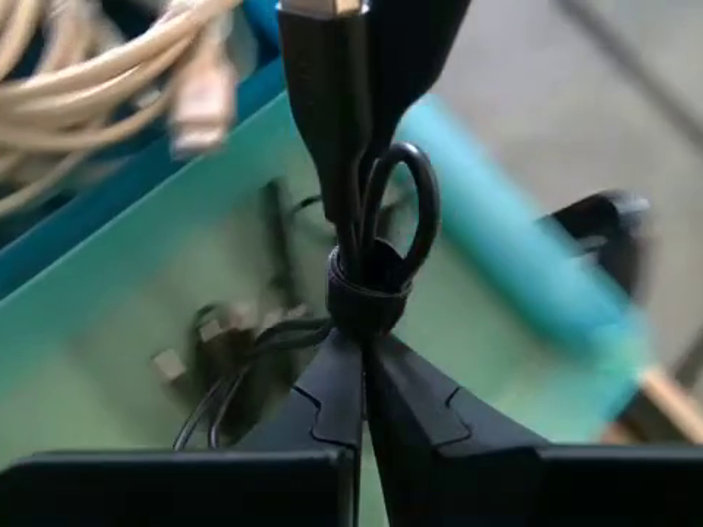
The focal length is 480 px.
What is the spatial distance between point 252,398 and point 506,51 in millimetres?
1501

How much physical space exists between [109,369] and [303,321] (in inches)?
3.72

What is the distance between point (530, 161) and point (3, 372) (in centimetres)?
139.8

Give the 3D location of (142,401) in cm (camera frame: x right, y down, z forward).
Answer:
(-9.8, 6.5, 21.7)

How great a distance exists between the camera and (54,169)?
7.44 inches

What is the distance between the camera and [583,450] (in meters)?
0.04

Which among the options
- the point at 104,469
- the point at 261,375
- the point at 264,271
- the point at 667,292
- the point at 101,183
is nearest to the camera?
the point at 104,469

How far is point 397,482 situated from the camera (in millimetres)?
77

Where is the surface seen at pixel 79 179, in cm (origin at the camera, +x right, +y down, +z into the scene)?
(-11.9, -3.7, 19.9)

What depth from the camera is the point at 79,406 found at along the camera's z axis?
20.9cm

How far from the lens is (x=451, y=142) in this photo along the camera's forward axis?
8.60 inches

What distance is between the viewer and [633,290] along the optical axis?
0.795ft

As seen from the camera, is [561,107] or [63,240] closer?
[63,240]

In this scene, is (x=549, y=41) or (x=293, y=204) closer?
(x=293, y=204)

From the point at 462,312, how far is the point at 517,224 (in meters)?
0.06

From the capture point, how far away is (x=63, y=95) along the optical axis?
165mm

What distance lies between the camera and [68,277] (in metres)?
0.22

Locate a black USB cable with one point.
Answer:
(356, 191)
